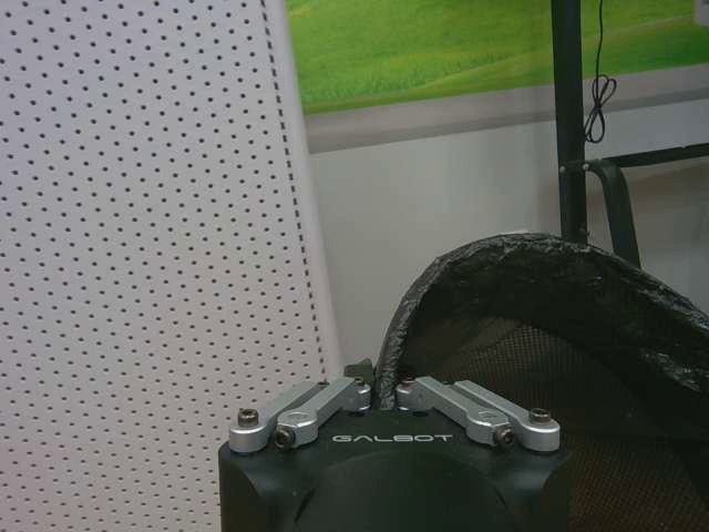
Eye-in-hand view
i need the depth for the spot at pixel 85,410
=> The camera's distance to the spot at pixel 85,410 comes out to 0.51 metres.
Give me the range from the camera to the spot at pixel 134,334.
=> Along the camera's viewing axis, the spot at pixel 134,334 is 0.50 metres out.
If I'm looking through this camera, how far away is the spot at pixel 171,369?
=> The camera's distance to the spot at pixel 171,369 comes out to 0.51 metres.
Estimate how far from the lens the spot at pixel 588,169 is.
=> The range from the camera to the spot at pixel 588,169 is 0.90 metres.
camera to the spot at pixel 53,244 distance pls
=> Along the camera's viewing axis, the spot at pixel 53,244 is 0.47 metres out.
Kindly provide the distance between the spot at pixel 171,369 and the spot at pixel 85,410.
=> The actual distance between the spot at pixel 171,369 and the spot at pixel 85,410 is close to 0.11 metres.
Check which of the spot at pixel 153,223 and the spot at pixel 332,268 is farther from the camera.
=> Measured from the camera, the farther of the spot at pixel 153,223 and the spot at pixel 332,268 is the spot at pixel 332,268.
